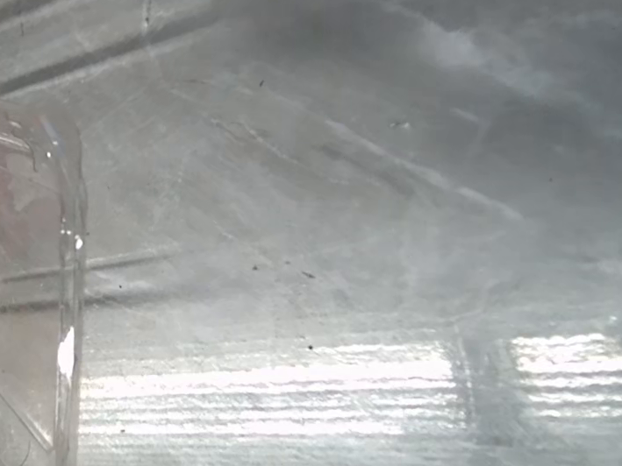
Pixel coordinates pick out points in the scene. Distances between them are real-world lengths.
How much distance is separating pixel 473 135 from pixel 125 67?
0.321 ft

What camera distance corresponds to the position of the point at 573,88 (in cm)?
16.9

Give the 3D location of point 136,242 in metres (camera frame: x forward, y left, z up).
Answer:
(0.188, 0.057, -0.003)

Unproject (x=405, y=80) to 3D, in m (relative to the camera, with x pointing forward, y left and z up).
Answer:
(0.171, -0.022, 0.038)

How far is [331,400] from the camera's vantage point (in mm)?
193

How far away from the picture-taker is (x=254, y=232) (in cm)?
18.4

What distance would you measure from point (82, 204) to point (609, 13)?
14.7 cm

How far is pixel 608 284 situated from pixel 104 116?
14.1cm

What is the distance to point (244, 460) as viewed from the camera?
20.2 centimetres

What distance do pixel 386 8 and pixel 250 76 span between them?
38mm

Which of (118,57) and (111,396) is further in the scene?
(111,396)

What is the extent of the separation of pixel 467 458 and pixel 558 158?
8.1 cm

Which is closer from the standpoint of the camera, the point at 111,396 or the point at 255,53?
the point at 255,53

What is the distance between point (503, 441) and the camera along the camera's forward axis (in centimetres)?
19.1

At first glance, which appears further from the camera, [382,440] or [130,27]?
[382,440]

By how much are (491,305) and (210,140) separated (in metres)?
0.086

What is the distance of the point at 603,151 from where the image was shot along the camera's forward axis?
172mm

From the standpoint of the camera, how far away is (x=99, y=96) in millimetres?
178

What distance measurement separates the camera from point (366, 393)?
7.54 inches

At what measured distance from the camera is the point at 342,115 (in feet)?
0.571

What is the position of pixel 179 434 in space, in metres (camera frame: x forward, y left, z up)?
(0.203, 0.046, -0.065)
